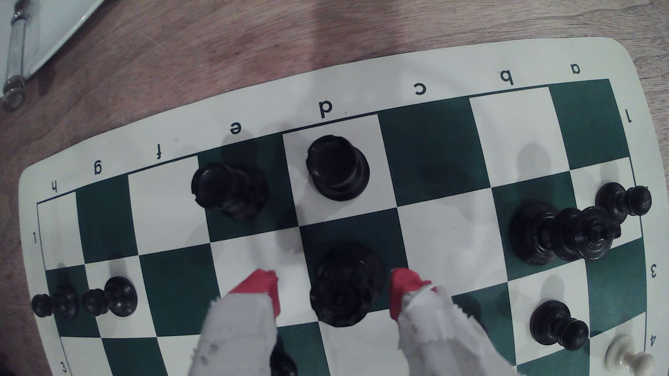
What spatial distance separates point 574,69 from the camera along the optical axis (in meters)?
0.159

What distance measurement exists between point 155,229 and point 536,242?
151 mm

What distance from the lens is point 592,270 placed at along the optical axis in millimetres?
152

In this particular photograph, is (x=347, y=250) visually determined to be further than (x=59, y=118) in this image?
No

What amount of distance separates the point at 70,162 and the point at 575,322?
0.764ft

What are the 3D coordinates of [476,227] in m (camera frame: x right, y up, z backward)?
(0.047, -0.012, -0.157)

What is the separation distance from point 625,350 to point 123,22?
292 mm

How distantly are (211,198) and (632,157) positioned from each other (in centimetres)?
17.4

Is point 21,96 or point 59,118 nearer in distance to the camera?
point 21,96

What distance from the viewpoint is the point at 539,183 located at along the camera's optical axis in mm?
157

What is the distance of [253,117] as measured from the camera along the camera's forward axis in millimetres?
166

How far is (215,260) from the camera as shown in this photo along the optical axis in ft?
0.532

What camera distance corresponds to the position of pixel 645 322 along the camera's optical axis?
0.148 m

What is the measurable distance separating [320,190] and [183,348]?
0.297 ft

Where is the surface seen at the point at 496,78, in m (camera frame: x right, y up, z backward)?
(0.059, 0.048, -0.161)

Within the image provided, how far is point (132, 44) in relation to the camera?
6.84 inches

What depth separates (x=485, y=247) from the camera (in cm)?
15.6

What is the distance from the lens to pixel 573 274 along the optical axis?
0.501 feet

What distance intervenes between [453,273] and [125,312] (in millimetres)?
140

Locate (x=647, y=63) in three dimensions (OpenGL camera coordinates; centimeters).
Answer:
(15.3, 6.9, -15.7)
